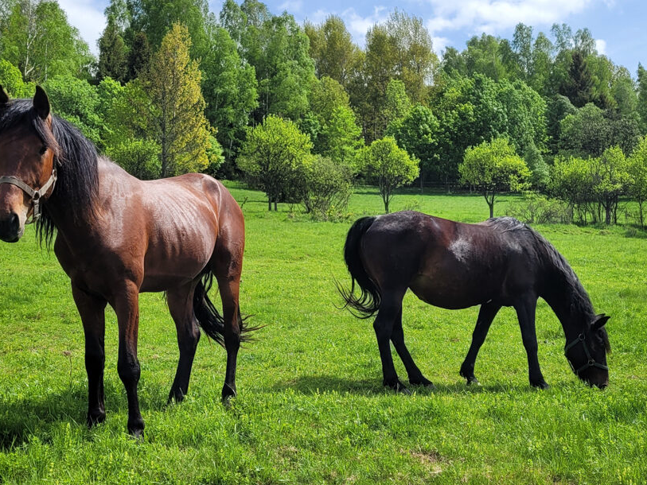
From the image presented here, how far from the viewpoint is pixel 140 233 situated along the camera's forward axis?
4.43 m

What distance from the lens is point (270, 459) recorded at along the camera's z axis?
3.70 metres

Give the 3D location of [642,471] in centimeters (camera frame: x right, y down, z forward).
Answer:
(219, 158, 346)

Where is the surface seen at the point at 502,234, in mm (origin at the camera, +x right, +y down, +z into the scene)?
(2558, -109, 7262)

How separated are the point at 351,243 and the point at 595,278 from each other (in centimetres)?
1369

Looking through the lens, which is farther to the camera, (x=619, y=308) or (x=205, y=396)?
(x=619, y=308)

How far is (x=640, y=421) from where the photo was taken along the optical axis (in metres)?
4.56

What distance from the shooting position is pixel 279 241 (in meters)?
24.0

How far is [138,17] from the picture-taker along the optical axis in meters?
65.0

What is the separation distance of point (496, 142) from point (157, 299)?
37600 mm

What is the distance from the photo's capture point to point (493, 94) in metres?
67.6

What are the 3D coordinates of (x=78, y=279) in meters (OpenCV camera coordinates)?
(-1.97, 0.30, 4.21)

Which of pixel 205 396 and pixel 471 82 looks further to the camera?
pixel 471 82

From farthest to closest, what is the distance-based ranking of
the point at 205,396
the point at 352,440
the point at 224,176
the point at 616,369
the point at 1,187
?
1. the point at 224,176
2. the point at 616,369
3. the point at 205,396
4. the point at 352,440
5. the point at 1,187

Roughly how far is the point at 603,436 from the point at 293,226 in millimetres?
25714

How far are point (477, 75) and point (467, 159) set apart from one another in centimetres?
3135

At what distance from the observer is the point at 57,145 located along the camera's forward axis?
12.6 ft

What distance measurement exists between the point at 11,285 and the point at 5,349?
446 cm

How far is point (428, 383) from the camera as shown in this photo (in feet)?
22.5

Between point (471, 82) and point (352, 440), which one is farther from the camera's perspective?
point (471, 82)

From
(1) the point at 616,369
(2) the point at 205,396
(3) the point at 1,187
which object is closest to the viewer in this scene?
(3) the point at 1,187

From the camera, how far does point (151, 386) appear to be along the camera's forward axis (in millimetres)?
5998

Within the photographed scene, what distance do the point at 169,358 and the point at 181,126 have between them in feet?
104
